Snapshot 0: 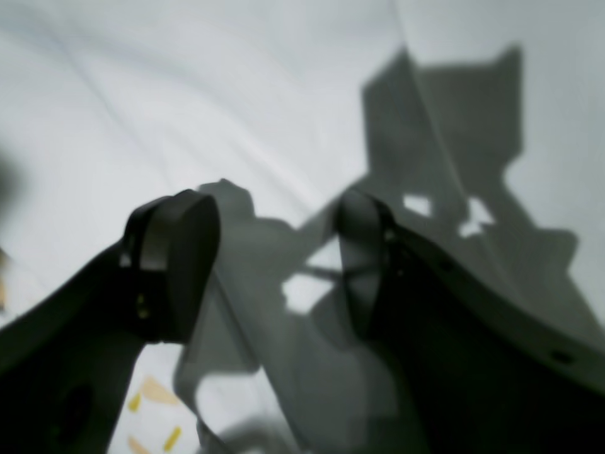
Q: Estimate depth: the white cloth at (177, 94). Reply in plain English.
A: 14.4 cm from the camera.
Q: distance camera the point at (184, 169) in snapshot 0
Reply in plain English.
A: The depth is 14.3 cm.
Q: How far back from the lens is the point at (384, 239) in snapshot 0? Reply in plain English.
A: That's 8.9 cm.
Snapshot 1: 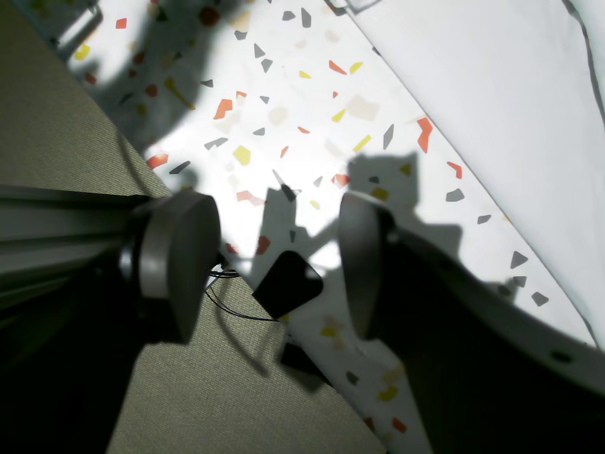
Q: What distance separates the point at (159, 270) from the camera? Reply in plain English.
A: 7.8 cm.
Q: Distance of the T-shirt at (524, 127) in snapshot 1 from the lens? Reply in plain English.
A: It's roughly 22.0 cm from the lens.
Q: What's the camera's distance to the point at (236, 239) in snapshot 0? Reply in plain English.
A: Close to 14.0 cm.
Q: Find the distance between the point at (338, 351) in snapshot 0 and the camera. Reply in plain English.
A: The depth is 13.7 cm.
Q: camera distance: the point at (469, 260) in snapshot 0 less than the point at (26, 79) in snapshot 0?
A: Yep.
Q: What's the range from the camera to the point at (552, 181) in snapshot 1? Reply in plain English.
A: Maybe 22.0 cm.
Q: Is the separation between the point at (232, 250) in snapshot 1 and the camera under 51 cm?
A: Yep.
